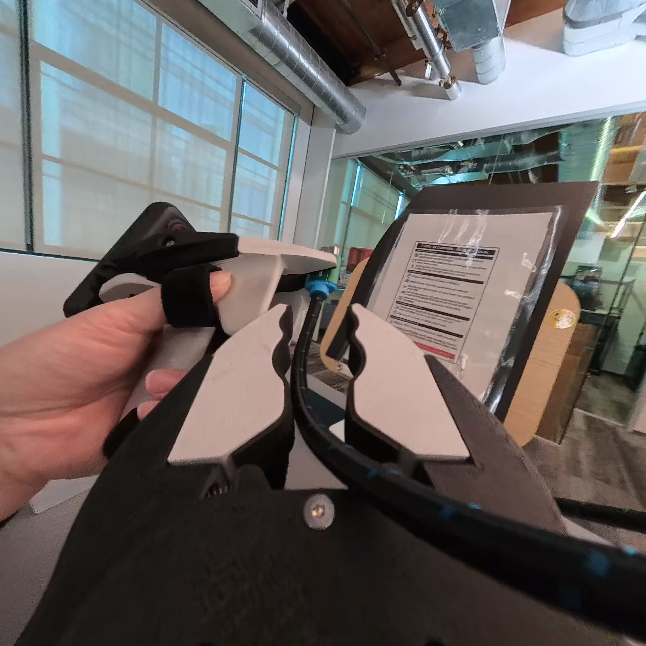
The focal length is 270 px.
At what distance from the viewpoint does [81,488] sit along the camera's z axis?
0.315m

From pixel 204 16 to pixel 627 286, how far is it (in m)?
6.695

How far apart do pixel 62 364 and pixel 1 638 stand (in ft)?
0.838

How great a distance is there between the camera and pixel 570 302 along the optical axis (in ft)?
1.088

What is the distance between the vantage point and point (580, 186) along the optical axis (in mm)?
426

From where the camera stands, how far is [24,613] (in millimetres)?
210

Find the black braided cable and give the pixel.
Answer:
(300, 370)

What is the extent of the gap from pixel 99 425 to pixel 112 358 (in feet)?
0.110

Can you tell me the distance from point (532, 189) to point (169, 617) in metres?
0.633

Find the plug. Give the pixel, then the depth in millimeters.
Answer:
(323, 279), 161 millimeters

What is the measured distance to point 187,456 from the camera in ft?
0.208

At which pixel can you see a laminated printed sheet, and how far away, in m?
[454,297], 0.407 m

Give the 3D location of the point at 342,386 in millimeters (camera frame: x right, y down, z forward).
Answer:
(177, 587, 2522)

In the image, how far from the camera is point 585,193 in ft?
1.342

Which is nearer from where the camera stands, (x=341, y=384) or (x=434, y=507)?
(x=434, y=507)

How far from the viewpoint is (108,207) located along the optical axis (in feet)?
7.461

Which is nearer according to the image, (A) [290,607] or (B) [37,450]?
(A) [290,607]

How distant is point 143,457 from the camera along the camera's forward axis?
0.063m

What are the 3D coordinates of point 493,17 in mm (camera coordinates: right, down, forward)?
(1085, -1949, 1728)

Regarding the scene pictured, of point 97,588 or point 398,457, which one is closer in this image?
point 97,588
